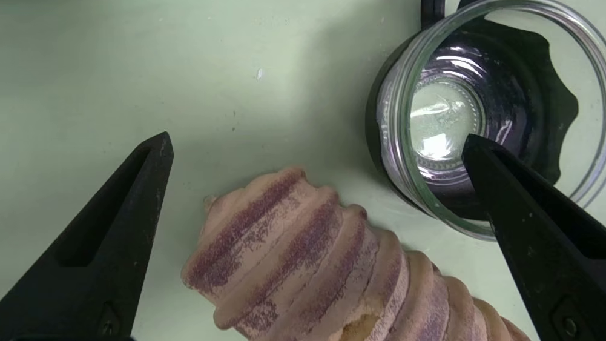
Q: In this image, is the spot at pixel (477, 335) over 0.2m away from the camera?
1) Yes
2) No
A: 2
Q: How far away from the viewer does the spot at pixel (218, 120) sit?
1) 0.071m
2) 0.161m
3) 0.107m
A: 2
Q: In three-dimensional space, how far apart are the spot at pixel (492, 262) and the spot at pixel (222, 82)?
1) 0.146m
2) 0.308m
A: 1
Q: how far apart the spot at pixel (398, 26) and the spot at pixel (218, 120)
1) 0.144m
2) 0.087m
A: 2
Q: I'd like the distance from the camera to the spot at pixel (127, 180).
1) 0.392m
2) 0.194m
3) 0.794m
4) 0.096m
A: 4
